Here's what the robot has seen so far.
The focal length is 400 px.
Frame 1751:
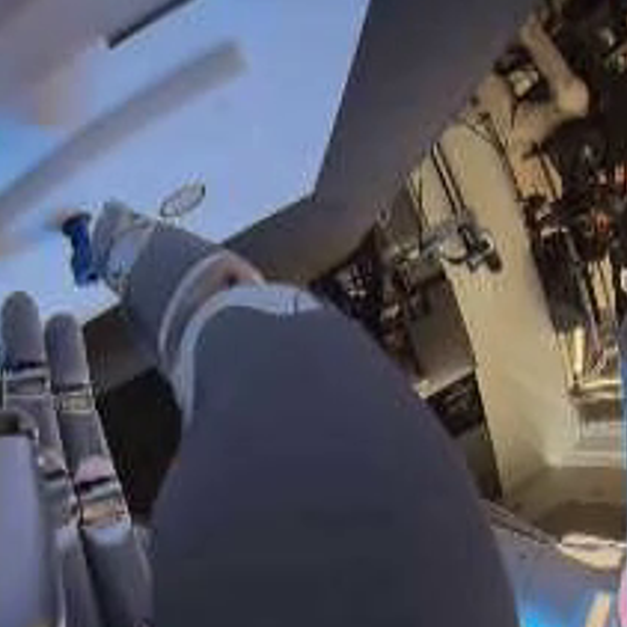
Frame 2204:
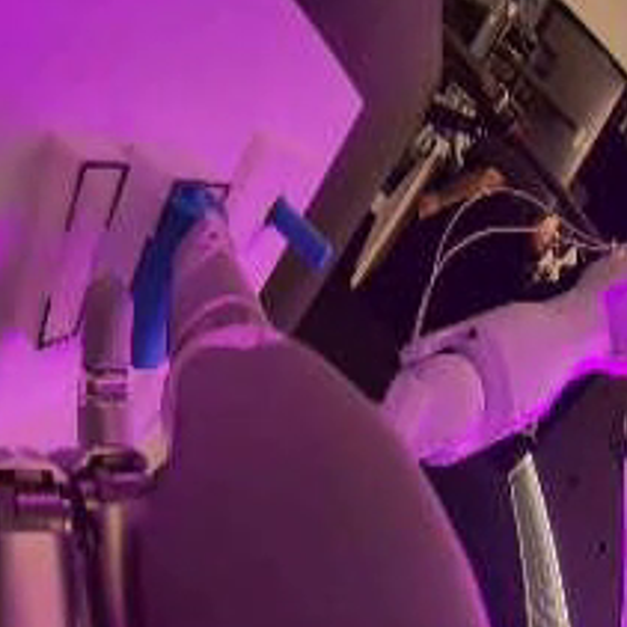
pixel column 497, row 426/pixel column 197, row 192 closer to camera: pixel column 197, row 192
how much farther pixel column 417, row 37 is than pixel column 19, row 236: 0.287 m
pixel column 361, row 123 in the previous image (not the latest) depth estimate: 0.227 m
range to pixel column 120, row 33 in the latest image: 0.093 m
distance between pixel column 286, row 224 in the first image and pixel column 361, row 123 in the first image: 0.114 m
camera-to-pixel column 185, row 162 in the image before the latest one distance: 0.150 m
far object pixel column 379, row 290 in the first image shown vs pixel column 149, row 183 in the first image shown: pixel column 379, row 290 in the first image shown
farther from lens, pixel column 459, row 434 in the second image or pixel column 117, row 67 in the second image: pixel column 459, row 434 in the second image
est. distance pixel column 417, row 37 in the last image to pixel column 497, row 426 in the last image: 0.322 m
